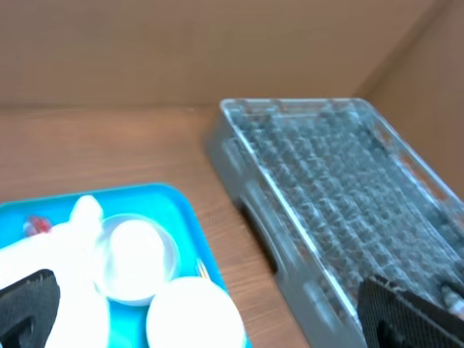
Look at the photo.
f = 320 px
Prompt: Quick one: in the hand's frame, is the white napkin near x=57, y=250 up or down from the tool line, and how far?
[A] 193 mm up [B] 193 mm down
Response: B

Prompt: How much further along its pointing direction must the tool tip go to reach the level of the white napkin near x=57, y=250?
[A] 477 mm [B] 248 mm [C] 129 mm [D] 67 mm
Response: B

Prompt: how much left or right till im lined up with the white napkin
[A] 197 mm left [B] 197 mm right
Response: A

